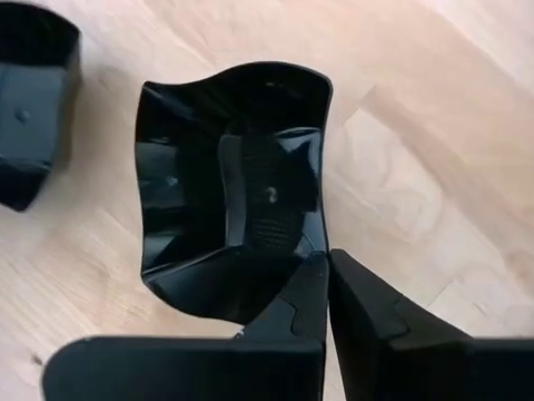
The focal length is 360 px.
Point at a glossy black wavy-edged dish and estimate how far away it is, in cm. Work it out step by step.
Location: (231, 126)
Opposite edges: (229, 319), (234, 68)
Size in the image = √((234 - 229)² + (319 - 68)²) = 251 px
True size ≈ 9.0 cm
Depth = focal length × true size / size in the image = 360 × 9.0 / 251 = 12.9 cm
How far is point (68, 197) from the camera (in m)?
0.186
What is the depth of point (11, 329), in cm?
18.4
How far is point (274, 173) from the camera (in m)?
0.131
